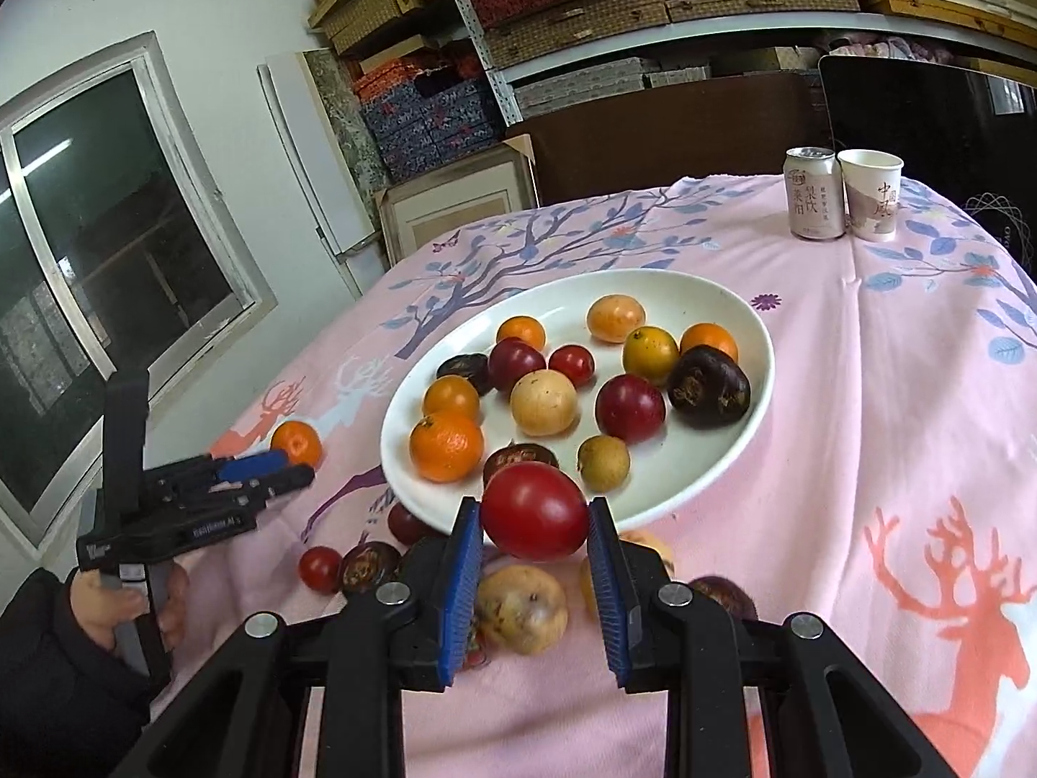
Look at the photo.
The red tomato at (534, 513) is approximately 1in in width.
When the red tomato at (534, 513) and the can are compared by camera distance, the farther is the can.
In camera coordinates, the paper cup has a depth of 11in.
